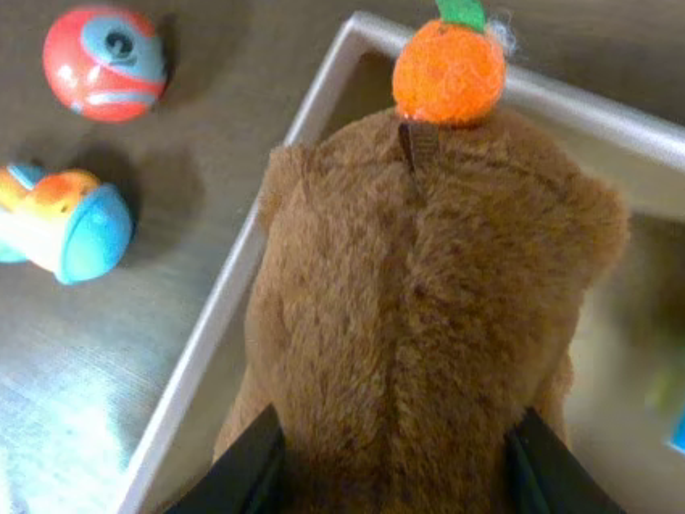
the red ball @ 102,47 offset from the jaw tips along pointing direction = 20.1 cm.
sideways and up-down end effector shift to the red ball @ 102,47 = Left: 14.2 cm; up: 4.3 cm.
